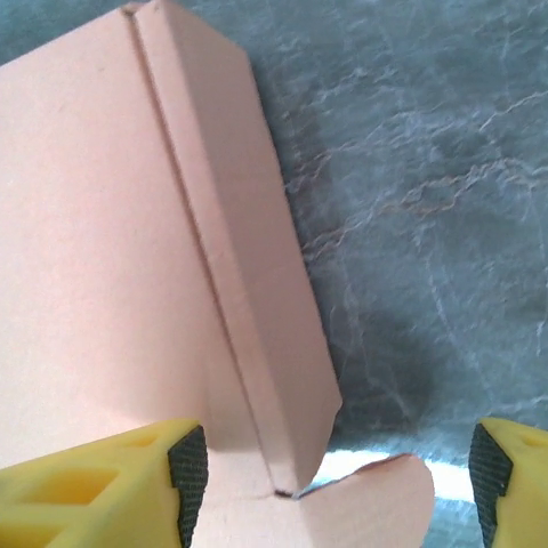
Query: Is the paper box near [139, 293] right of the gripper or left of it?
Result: Left.
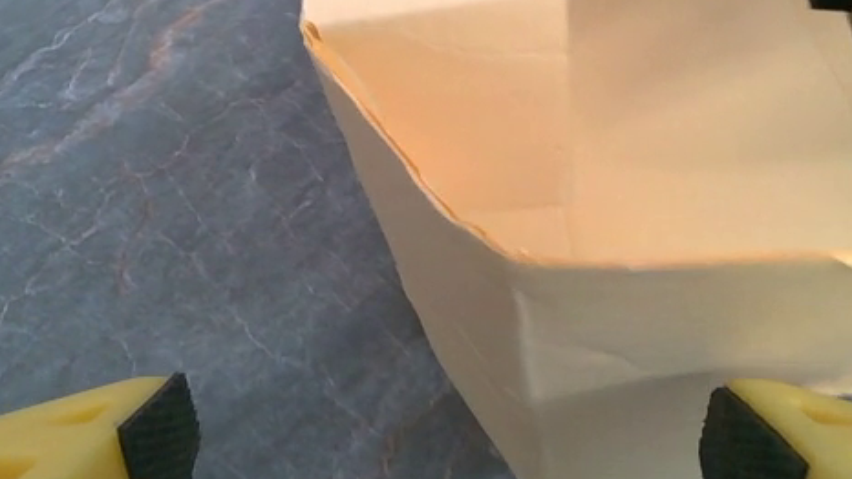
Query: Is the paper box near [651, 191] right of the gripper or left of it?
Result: Right.
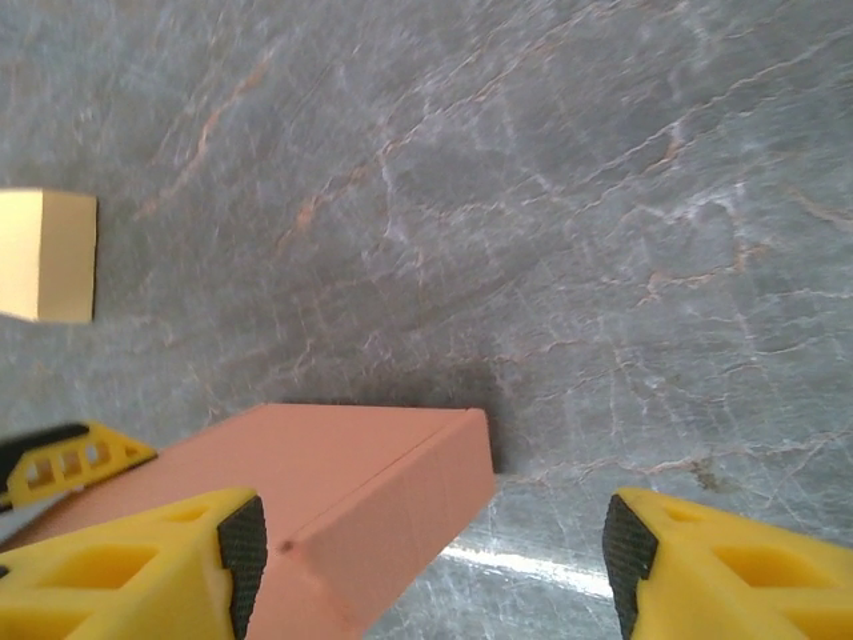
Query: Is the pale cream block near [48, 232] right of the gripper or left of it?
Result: Left.
